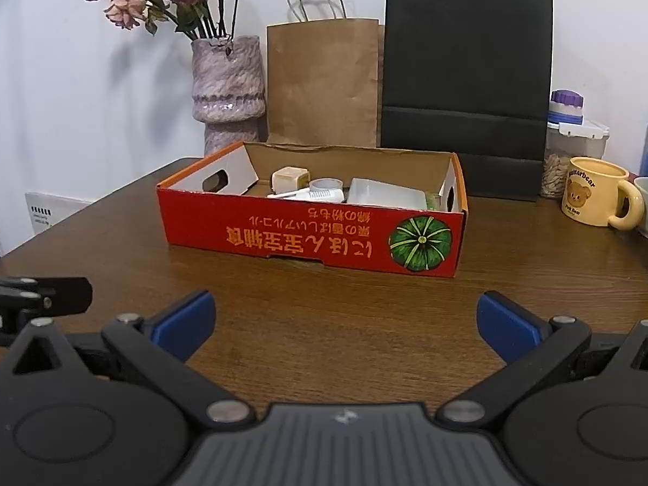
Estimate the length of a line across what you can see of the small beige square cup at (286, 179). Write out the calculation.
Real size ≈ 5.8 cm
Opposite edges: (270, 181), (310, 178)
Size in the image = √((310 - 270)² + (181 - 178)²) = 40 px
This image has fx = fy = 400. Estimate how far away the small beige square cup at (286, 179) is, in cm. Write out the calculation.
Depth = focal length × real size / size in the image = 400 × 5.8 / 40 = 58.0 cm
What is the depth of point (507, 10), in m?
0.501
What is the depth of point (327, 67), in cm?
63.7
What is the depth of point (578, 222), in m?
0.501
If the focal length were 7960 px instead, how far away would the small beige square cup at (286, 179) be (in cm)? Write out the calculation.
Depth = focal length × real size / size in the image = 7960 × 5.8 / 40 = 1154.2 cm
